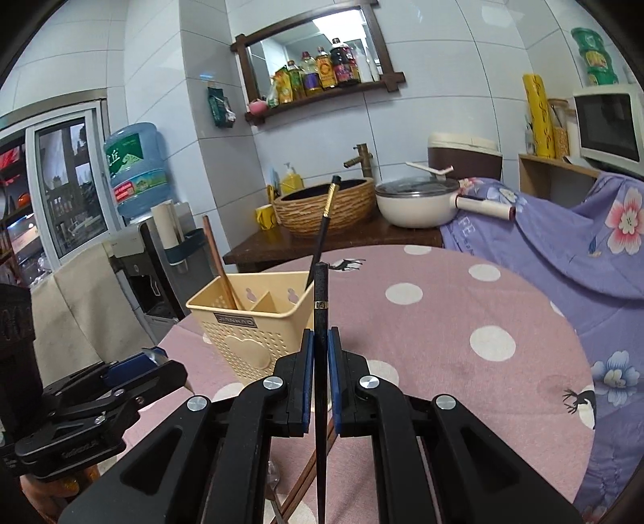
The black chopstick at pixel (x=321, y=299) — depth?
(1) 6.8 centimeters
(2) 3.7 centimeters
(3) 12.5 centimeters
Answer: 3
Tell me: the point at (x=381, y=375) or the point at (x=531, y=265), which is nearer the camera?
(1) the point at (x=531, y=265)
(2) the point at (x=381, y=375)
Answer: 2
Give the depth of the point at (x=124, y=198) relative to the camera.
(1) 35.2 centimeters
(2) 71.6 centimeters
(3) 145.6 centimeters
(4) 17.3 centimeters
Answer: 2
Need to know the nearer one: the point at (x=384, y=87) or the point at (x=296, y=466).
(1) the point at (x=296, y=466)
(2) the point at (x=384, y=87)
Answer: 1
What's the range from the camera to the point at (x=406, y=417)?
(1) 6.2 centimeters
(2) 3.2 centimeters
Answer: 1
